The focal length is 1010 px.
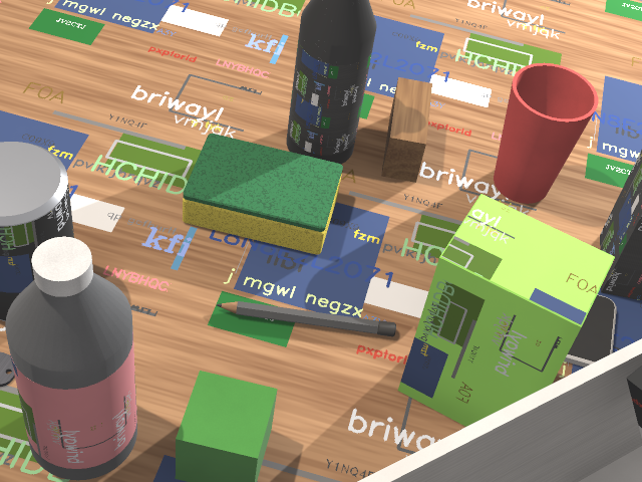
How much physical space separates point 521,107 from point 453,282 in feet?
0.727

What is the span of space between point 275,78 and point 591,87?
28.3 centimetres

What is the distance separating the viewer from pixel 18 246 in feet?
2.120

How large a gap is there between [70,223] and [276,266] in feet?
0.535

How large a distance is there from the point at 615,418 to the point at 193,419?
0.257m

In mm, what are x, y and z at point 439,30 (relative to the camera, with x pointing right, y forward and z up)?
(116, 985, 206)

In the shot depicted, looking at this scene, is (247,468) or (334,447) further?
(334,447)

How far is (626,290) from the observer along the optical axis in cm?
78.1

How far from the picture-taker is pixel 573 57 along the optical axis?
3.222ft

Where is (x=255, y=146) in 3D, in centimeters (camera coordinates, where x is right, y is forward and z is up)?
(-5.2, 80.3, 7.5)

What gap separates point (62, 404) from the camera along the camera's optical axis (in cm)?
57.1

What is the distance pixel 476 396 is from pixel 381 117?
31.4cm

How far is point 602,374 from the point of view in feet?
1.732

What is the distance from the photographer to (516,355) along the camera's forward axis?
2.032 feet

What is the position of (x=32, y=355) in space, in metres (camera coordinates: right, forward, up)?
(-0.154, 0.545, -0.061)

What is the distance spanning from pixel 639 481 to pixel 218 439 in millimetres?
290

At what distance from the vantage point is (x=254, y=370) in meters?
0.706

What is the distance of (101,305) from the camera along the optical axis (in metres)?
0.549

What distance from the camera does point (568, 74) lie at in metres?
0.803
